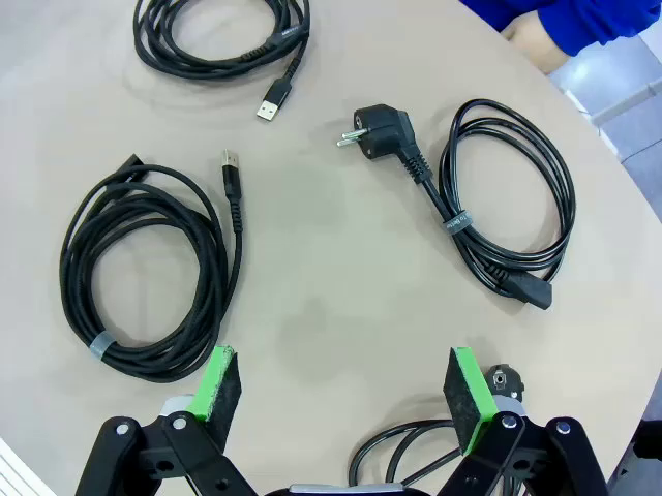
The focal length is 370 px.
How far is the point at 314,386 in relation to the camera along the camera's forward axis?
247 mm

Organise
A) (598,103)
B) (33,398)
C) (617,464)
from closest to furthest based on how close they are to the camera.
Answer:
1. (33,398)
2. (617,464)
3. (598,103)

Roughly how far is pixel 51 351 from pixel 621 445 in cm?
56.2

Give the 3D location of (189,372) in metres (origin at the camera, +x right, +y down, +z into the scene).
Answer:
(-0.094, 0.076, 0.228)

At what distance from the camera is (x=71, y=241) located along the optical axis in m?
0.23

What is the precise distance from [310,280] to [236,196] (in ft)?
0.25

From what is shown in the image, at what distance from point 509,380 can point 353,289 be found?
13.3 centimetres

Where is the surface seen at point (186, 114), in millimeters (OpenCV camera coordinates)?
(-110, -108, 253)

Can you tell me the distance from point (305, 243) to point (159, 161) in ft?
0.40

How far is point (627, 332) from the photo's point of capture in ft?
1.00

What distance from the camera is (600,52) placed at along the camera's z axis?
61.45 inches

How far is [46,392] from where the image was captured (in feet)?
0.69

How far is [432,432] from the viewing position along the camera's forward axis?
25.8 centimetres

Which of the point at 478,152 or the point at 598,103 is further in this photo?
the point at 598,103

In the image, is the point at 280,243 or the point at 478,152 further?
the point at 478,152

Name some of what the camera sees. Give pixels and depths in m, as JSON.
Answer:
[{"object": "banded USB coil", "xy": [99, 346], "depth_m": 0.204}]

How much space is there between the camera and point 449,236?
0.908 feet

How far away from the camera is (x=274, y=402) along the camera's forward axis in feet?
0.79
